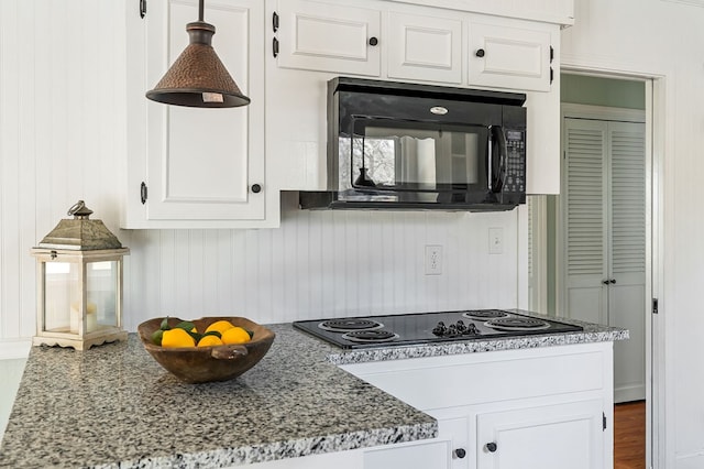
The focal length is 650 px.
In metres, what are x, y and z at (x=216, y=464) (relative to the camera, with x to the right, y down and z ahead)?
(-0.24, 0.40, 1.13)

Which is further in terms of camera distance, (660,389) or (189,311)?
(660,389)

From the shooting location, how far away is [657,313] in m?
3.31

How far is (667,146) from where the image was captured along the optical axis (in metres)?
3.32

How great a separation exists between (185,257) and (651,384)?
241 centimetres

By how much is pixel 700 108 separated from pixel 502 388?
207 centimetres

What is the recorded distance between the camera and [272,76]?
2297 mm

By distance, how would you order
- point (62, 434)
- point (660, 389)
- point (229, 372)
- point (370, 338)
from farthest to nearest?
point (660, 389), point (370, 338), point (229, 372), point (62, 434)

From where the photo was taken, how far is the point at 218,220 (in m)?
2.23

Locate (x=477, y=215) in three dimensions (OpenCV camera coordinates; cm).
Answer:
(57, -9, 294)

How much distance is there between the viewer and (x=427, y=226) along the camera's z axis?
2846mm

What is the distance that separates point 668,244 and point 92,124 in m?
2.75

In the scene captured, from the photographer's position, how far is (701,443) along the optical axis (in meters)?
3.36

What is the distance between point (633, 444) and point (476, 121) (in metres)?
2.52

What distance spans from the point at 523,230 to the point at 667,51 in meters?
1.25

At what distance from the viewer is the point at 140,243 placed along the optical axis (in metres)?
2.40

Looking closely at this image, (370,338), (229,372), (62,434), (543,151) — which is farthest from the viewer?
(543,151)

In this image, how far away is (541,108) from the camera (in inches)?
107

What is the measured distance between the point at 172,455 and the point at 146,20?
1.51 meters

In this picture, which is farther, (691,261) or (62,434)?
(691,261)

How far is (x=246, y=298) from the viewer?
2547 millimetres

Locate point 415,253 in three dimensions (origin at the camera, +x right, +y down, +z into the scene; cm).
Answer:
(27, 8, 282)

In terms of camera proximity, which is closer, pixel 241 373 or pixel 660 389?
pixel 241 373
